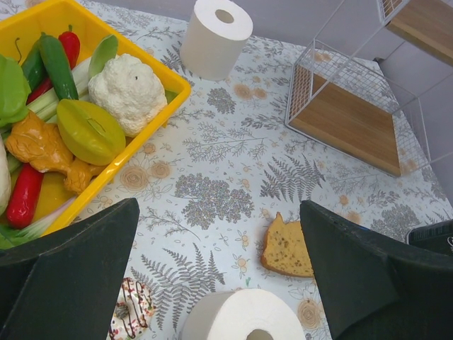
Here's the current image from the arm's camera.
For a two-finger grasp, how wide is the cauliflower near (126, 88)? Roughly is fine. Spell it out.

eighty-eight millimetres

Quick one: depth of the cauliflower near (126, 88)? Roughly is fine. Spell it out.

three hundred fifty-eight millimetres

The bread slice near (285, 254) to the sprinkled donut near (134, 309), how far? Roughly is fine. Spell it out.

two hundred twenty millimetres

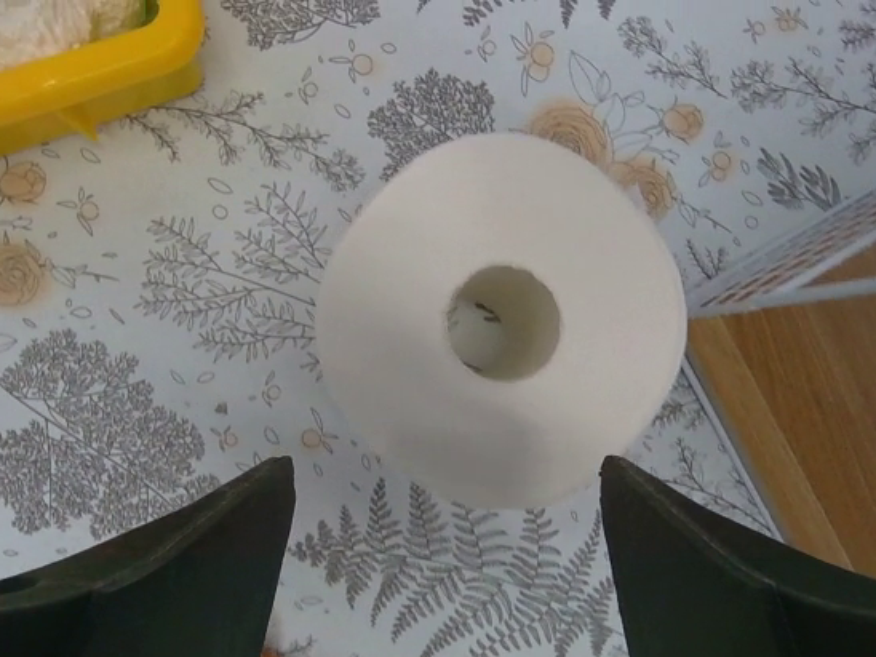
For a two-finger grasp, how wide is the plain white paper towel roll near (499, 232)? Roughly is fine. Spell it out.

one hundred six millimetres

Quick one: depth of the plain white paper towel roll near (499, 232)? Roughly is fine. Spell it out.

one hundred eighty-four millimetres

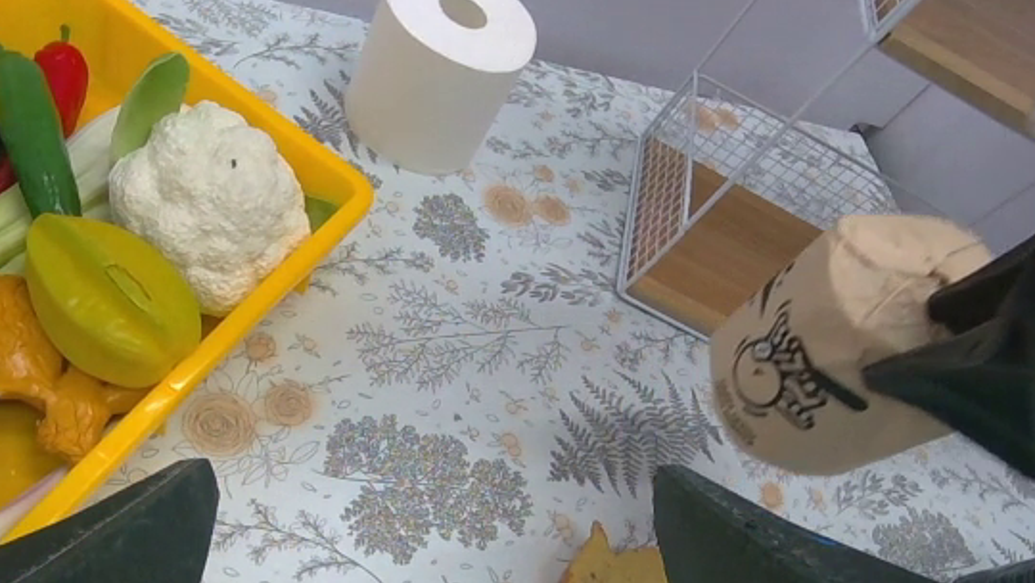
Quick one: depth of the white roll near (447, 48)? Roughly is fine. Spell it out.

four hundred seventy-five millimetres

